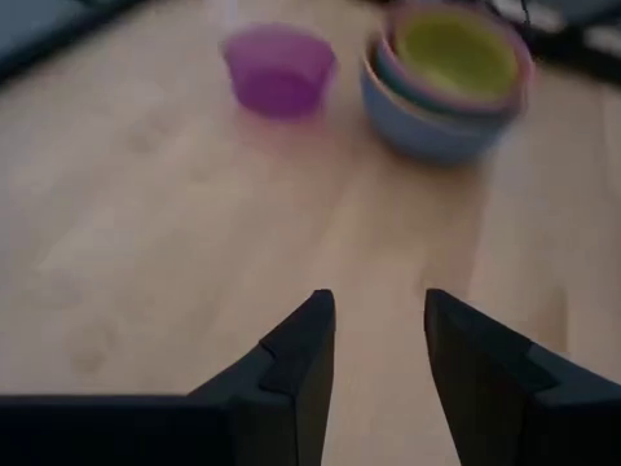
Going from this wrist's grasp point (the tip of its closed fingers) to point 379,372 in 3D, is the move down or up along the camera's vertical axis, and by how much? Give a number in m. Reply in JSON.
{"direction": "down", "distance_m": 0.080}

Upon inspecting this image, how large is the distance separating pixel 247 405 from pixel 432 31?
463 millimetres

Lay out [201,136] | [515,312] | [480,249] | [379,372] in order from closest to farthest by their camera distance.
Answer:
[379,372] → [515,312] → [480,249] → [201,136]

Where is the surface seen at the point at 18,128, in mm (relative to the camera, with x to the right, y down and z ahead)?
(-264, -94, 400)

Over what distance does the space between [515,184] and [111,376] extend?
1.324ft

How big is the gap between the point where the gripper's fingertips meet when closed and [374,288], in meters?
0.232

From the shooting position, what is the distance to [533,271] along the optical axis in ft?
1.192

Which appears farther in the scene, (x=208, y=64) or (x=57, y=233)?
(x=208, y=64)

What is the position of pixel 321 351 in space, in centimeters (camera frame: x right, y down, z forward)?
(0.2, 2.2, 7.9)

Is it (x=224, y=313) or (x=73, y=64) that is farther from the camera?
(x=73, y=64)

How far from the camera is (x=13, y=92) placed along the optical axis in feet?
1.408

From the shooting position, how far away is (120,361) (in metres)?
0.284

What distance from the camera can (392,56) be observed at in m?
0.372

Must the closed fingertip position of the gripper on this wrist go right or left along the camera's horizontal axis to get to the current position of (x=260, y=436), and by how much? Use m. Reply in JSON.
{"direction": "left", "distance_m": 0.024}

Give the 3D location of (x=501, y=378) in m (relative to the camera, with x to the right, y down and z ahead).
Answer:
(0.030, 0.023, 0.063)

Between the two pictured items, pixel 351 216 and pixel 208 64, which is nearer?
pixel 351 216

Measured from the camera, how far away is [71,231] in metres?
0.340

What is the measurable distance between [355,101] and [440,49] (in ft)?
0.355

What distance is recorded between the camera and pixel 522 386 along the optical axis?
0.191 feet

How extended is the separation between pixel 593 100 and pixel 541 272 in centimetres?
34.8

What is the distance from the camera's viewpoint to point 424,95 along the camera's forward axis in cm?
36.0

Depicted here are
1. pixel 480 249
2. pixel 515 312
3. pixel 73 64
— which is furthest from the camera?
pixel 73 64

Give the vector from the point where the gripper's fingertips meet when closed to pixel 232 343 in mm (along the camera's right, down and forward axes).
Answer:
(-73, 58, 190)

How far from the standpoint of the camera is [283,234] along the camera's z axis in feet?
1.179

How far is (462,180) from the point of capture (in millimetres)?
424

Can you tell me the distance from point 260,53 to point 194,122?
122 mm

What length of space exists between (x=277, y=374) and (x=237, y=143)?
0.379 metres
